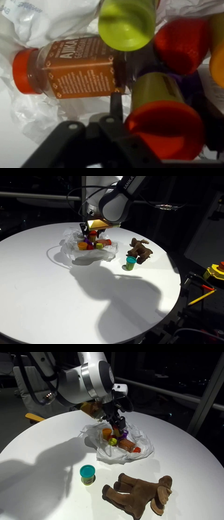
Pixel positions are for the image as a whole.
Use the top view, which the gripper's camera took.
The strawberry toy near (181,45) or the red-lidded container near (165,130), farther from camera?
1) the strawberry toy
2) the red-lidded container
1
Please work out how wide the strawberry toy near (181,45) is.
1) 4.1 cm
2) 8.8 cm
1
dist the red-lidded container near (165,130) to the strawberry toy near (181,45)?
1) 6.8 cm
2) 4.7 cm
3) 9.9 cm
1
